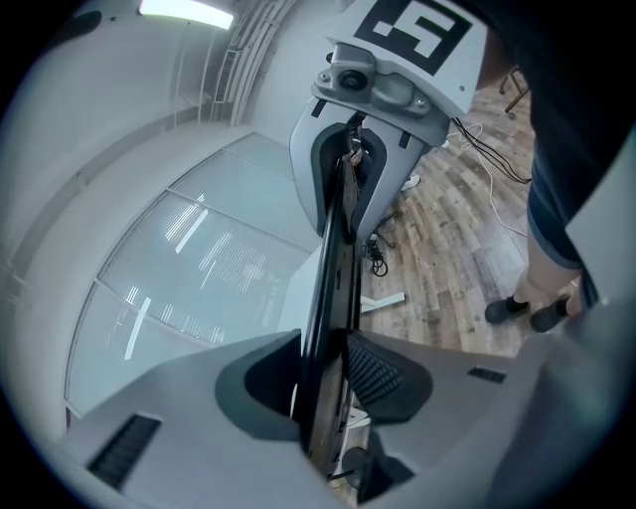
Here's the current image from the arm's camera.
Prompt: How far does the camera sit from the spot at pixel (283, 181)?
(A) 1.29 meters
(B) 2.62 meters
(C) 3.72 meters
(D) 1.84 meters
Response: D

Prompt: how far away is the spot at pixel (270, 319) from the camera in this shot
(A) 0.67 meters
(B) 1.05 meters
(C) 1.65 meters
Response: B

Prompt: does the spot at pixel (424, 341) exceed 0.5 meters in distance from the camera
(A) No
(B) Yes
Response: B

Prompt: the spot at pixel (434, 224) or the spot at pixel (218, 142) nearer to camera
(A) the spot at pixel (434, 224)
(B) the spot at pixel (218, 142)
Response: A

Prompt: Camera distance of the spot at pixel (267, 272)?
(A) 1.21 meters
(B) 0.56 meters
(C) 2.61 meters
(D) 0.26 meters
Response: A

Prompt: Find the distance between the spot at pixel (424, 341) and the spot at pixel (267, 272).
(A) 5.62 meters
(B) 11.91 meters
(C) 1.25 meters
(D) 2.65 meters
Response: C

